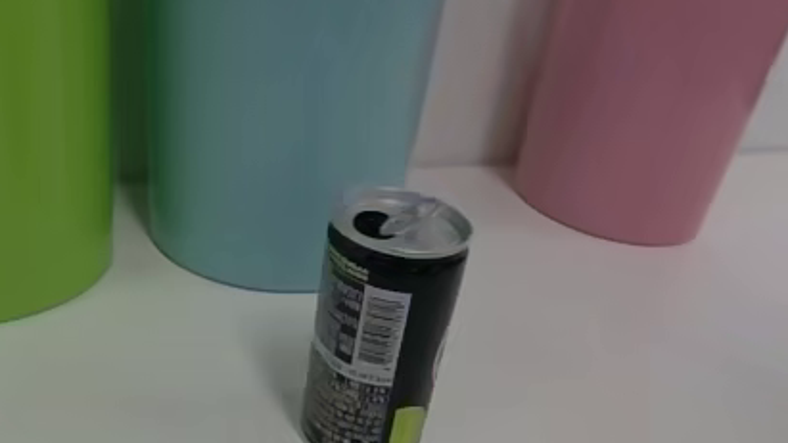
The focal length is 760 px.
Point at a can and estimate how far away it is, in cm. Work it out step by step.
Location: (384, 330)
Edges: (314, 318), (445, 340)
Apparent size = sqrt((445 - 314)^2 + (340 - 318)^2) = 133 px
Real size ≈ 5.0 cm
Distance from the camera = focal length * real size / apparent size = 760 * 5.0 / 133 = 28.6 cm
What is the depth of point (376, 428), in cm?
29.6
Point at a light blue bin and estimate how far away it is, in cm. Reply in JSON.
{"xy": [303, 27], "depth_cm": 33.6}
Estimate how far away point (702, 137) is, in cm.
50.3
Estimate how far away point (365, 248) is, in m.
0.26
